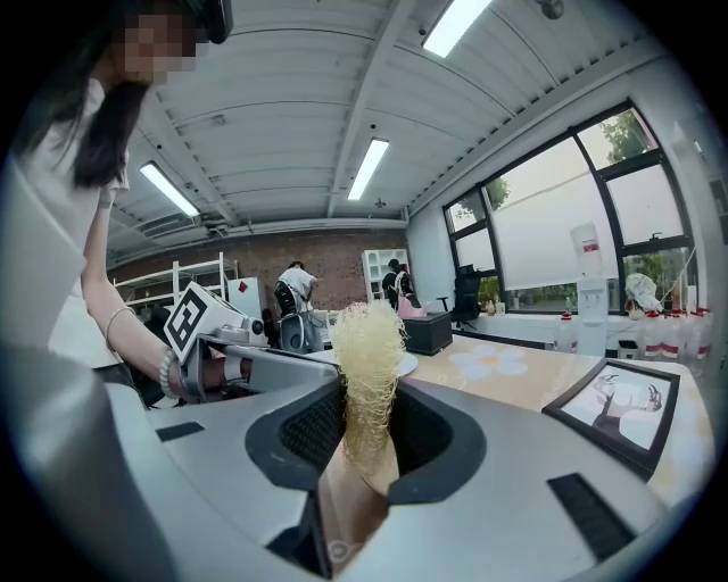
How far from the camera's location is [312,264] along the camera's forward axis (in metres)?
3.443

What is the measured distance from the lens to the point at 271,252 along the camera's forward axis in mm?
3178

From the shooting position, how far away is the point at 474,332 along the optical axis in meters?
2.654

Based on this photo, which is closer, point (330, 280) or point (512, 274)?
point (512, 274)

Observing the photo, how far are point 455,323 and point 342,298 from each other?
2317mm

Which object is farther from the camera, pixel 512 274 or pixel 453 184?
pixel 453 184

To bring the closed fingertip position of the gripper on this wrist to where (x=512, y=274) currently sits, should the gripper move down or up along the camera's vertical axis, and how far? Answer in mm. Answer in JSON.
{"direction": "up", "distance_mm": 313}

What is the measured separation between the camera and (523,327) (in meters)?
1.834

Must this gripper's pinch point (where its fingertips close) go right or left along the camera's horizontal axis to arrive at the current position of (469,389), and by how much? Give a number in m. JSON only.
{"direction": "right", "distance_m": 0.183}

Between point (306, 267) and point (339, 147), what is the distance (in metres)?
2.277

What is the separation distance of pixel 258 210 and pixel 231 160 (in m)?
1.326

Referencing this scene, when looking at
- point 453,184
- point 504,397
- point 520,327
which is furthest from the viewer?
point 453,184

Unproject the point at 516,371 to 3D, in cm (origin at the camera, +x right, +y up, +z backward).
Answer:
(29.0, -15.5, -25.0)

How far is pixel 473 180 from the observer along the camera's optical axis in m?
2.318

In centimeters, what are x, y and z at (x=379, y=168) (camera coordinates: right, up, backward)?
(19.6, 196.5, -239.7)

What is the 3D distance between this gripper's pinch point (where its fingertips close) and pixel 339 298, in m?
3.501

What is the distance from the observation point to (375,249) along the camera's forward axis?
3.889 meters

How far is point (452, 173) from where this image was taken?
2.403 meters

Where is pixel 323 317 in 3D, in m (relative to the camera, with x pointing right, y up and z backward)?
(-0.617, -0.376, -2.370)

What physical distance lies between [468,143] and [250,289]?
13.245 ft

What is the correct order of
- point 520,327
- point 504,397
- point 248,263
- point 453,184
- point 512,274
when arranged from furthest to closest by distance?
1. point 248,263
2. point 453,184
3. point 512,274
4. point 520,327
5. point 504,397

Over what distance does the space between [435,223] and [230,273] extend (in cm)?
421.0

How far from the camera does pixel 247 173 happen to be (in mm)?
1914

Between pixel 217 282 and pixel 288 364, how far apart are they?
3.924 m

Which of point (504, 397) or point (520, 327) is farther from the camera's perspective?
point (520, 327)

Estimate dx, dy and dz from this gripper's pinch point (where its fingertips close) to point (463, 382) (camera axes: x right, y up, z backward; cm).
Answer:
(18.6, -11.7, -16.5)

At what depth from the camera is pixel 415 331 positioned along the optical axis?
0.453 m
